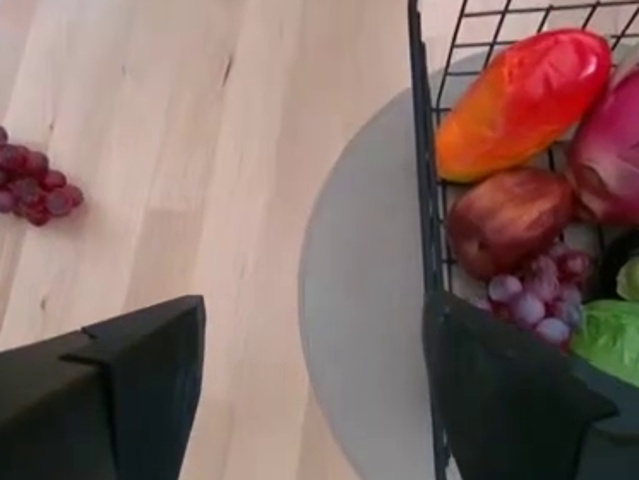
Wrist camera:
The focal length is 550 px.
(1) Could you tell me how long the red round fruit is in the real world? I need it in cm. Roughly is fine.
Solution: Around 8 cm, longest side.
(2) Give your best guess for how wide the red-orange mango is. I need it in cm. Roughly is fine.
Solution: Best guess: 6 cm.
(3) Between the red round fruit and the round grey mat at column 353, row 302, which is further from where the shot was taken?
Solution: The more distant is the round grey mat.
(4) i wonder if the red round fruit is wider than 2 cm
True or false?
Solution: true
